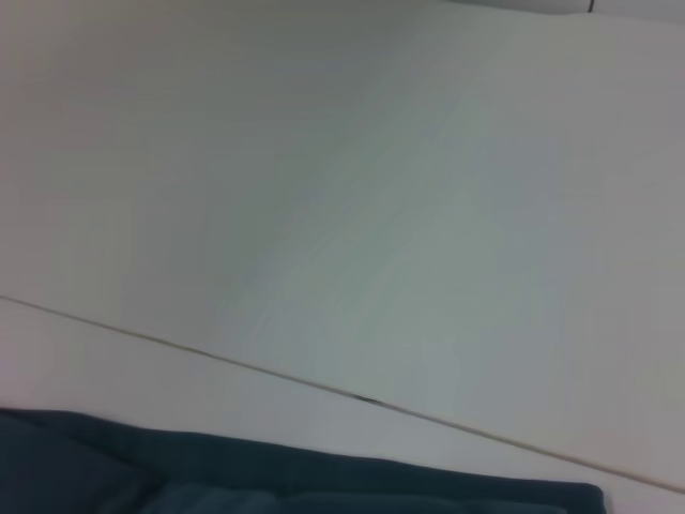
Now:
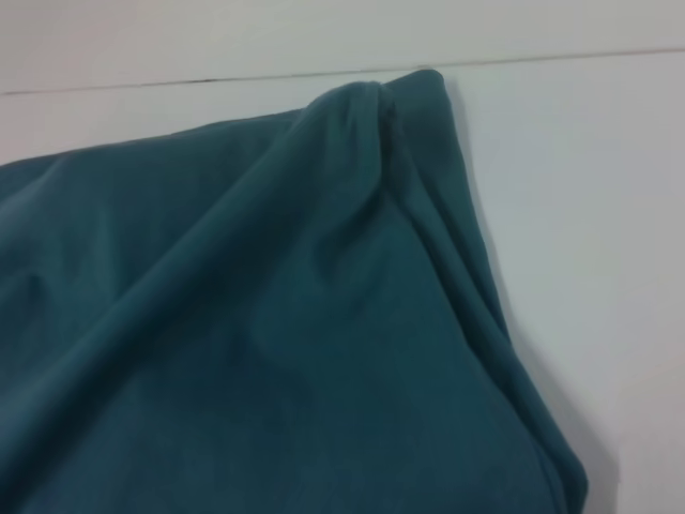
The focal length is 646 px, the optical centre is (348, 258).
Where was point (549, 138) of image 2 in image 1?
out of view
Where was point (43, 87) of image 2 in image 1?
[226, 355]
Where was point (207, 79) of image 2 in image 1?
[378, 400]
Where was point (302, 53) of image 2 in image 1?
[472, 404]
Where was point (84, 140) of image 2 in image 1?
[256, 429]
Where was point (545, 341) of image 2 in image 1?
out of view
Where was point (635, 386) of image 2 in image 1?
out of view
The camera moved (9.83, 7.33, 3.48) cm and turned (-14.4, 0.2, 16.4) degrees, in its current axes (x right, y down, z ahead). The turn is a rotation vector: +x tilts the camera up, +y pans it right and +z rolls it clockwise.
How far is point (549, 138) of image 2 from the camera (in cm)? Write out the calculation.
Same point in image 1: out of view, so can't triangulate
Estimated depth: about 28.1 cm
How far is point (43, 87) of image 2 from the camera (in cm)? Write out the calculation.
Same point in image 1: (226, 355)
Lens distortion: small
With the camera's turn undone = (226, 355) rotated by (14.4, -0.2, -16.4) degrees = (234, 224)
Disparity in x = 234 - 43 = 191 px
Pixels from centre = 234 - 348 = -114 px
Depth = (focal length * move right - pixels from centre * move ahead) / disparity = (646 * 9.83 - (-114) * 3.48) / 191 = (6350.18 - (-396.72)) / 191 = 6746.9 / 191 = 35.3 cm
